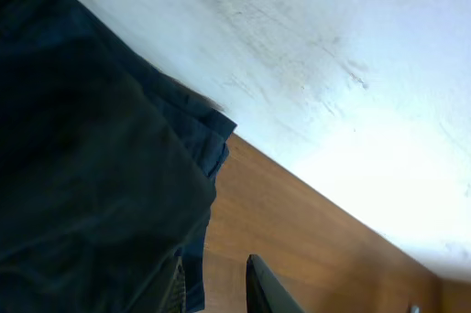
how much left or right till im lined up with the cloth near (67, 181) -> Left by 9 centimeters.
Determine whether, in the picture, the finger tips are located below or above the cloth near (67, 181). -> Below.
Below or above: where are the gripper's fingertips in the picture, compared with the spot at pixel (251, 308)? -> Above.
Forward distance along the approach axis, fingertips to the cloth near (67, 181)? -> About 9 centimeters.
